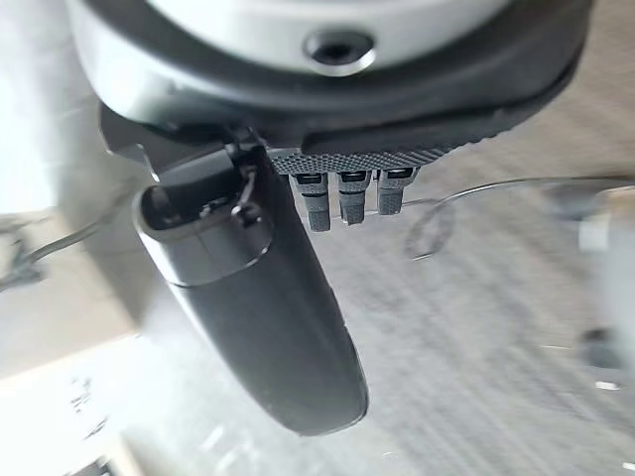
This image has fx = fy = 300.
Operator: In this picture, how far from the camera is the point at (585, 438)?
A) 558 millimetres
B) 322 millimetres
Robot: A) 558 millimetres
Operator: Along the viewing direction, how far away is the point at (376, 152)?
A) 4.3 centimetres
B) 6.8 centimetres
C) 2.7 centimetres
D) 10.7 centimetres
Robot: B) 6.8 centimetres
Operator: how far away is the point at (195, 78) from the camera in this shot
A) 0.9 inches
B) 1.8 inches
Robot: B) 1.8 inches
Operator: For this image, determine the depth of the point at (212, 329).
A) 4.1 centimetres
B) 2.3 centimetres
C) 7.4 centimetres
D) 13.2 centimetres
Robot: C) 7.4 centimetres
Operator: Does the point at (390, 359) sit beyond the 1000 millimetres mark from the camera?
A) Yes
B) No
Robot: B) No
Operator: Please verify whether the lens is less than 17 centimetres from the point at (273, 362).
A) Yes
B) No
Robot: A) Yes
